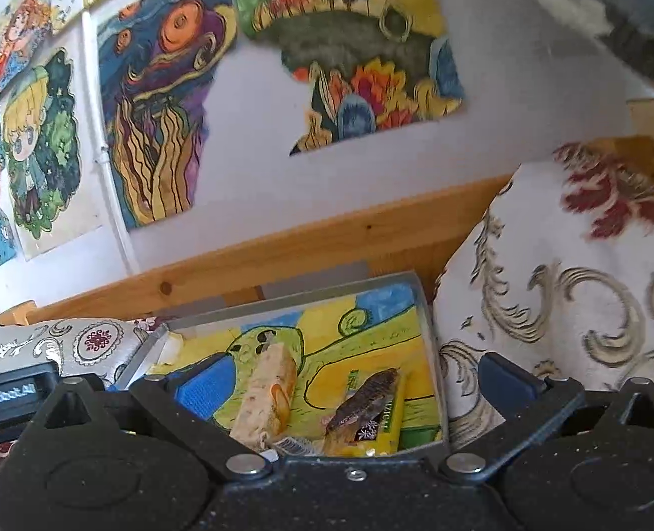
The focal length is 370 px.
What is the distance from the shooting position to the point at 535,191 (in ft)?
0.919

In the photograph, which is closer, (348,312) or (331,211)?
(348,312)

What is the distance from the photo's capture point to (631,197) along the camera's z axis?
0.655 feet

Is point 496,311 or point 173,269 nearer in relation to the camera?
point 496,311

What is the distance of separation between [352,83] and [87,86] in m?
0.452

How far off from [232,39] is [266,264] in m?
0.322

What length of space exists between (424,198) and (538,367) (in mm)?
246

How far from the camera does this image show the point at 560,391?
0.075m

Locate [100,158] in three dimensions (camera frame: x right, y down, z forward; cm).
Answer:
(-37.7, -17.3, 51.6)

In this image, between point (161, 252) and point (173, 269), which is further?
point (161, 252)

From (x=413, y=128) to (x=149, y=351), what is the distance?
45.6 cm

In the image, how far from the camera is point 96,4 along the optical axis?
17.37 inches

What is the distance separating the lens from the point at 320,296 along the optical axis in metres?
0.455

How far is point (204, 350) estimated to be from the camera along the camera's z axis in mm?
461

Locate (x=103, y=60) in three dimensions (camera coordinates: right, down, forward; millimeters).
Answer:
(-382, -337, 473)

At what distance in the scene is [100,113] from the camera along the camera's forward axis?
1.631 ft

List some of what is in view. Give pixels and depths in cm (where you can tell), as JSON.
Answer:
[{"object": "dark bar", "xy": [368, 401], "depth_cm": 26.9}, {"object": "yellow-green wrapper", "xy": [385, 429], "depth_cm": 24.4}, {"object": "tray", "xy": [425, 316]}, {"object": "pale bar", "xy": [267, 396], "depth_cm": 29.0}]

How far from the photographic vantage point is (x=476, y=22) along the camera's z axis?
0.398 metres
